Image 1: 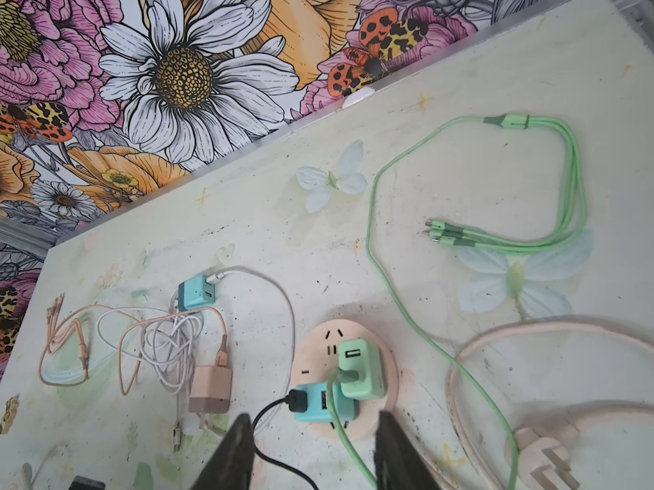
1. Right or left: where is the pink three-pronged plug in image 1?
Right.
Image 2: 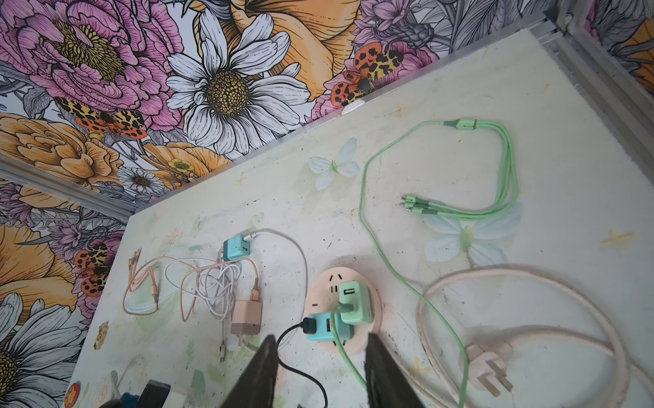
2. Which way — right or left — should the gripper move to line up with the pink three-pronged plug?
Right.
